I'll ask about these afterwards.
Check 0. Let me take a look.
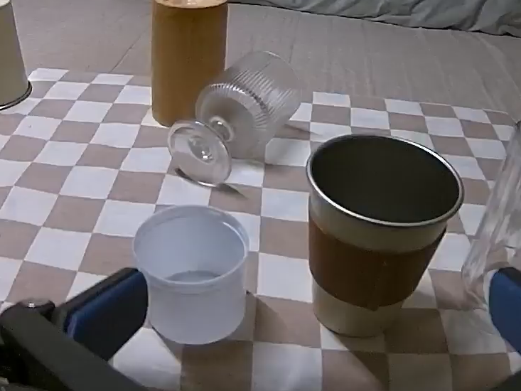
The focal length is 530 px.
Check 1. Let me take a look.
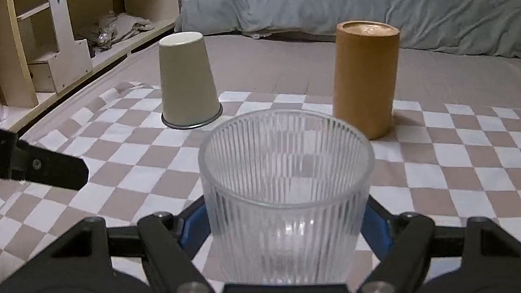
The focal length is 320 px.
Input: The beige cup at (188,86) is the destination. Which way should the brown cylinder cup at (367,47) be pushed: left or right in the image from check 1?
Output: left
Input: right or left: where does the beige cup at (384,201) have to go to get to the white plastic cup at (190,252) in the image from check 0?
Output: left
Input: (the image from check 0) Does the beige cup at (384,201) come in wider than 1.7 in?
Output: yes
